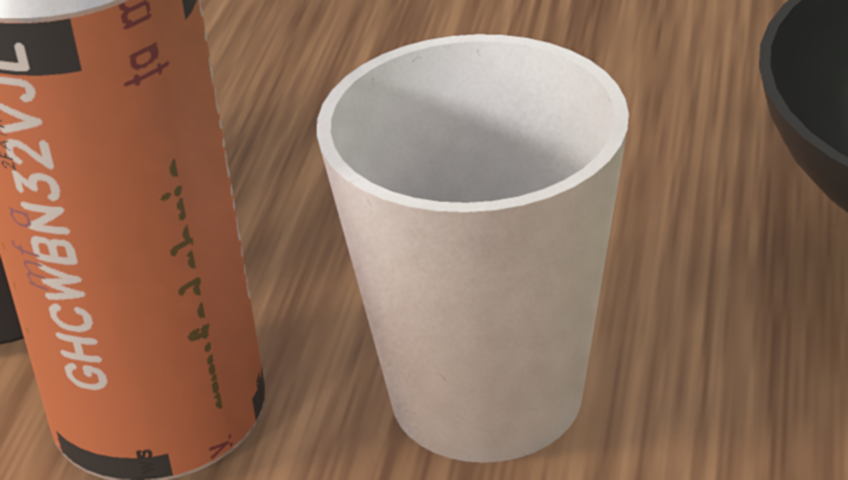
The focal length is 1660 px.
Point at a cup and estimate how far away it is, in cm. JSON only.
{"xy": [478, 271], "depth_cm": 34.5}
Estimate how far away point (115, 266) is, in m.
0.35
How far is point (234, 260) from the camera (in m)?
0.37
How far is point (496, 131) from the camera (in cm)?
39.4
